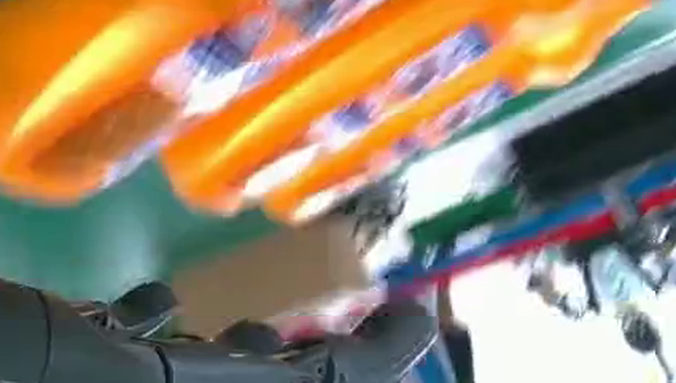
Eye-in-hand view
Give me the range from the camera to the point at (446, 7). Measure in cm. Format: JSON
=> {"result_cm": 32.2}
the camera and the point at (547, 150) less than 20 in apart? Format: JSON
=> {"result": false}
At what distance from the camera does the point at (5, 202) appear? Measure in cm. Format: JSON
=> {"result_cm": 43.9}
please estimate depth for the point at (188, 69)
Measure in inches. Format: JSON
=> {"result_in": 9.5}
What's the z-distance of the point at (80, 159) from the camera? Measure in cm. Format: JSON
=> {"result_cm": 26.0}
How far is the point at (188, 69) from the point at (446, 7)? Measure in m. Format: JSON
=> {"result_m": 0.137}
